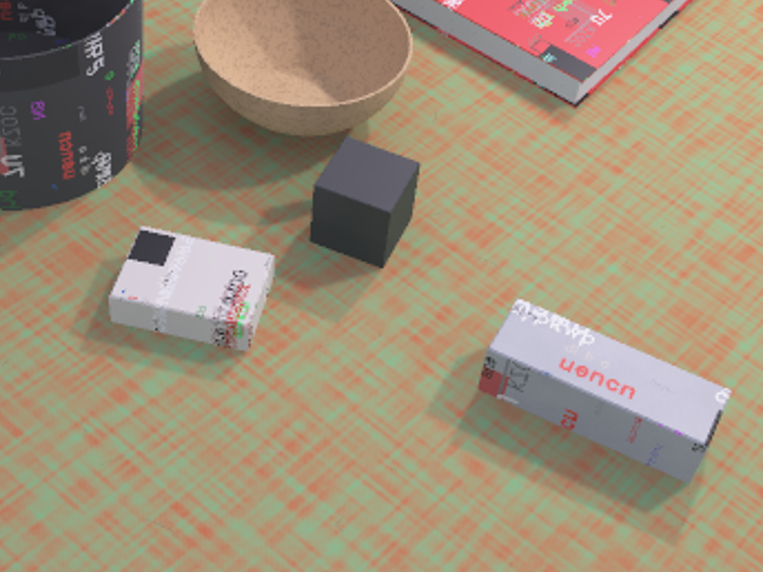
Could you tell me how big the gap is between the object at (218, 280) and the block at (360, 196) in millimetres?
29
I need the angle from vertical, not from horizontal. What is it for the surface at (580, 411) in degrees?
0
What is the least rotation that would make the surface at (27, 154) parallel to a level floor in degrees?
87
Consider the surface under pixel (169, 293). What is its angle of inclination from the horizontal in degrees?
0
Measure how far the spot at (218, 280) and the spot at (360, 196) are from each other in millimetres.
70
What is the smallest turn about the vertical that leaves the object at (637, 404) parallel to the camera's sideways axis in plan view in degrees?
27
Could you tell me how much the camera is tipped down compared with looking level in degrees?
48
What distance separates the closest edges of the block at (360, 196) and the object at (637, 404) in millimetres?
65
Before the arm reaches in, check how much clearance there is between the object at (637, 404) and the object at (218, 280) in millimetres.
96
